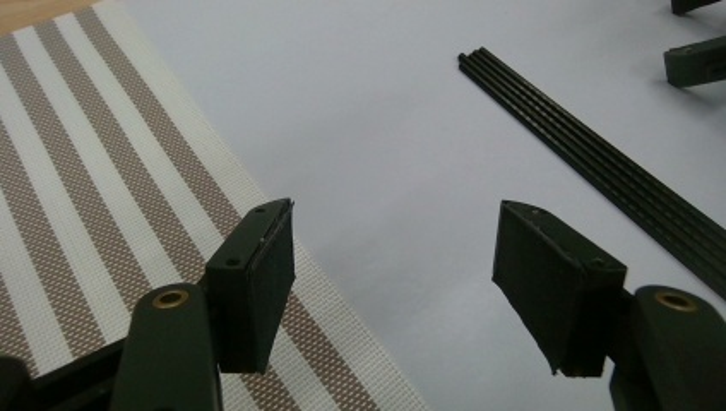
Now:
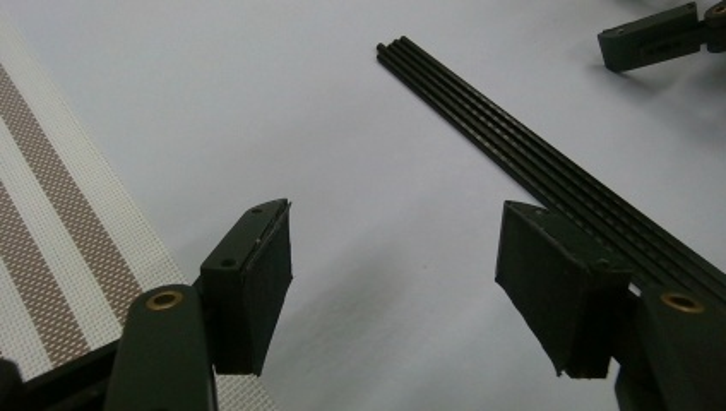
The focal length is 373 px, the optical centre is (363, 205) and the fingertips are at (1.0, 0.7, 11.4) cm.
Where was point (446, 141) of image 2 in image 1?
[518, 139]
